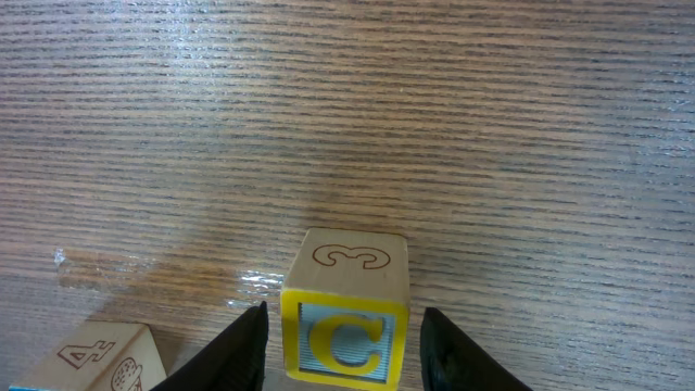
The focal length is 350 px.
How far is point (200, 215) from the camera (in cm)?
11.2
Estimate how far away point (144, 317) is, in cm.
13.3
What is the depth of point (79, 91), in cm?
10.1
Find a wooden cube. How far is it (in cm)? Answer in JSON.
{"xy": [345, 288], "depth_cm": 8.1}
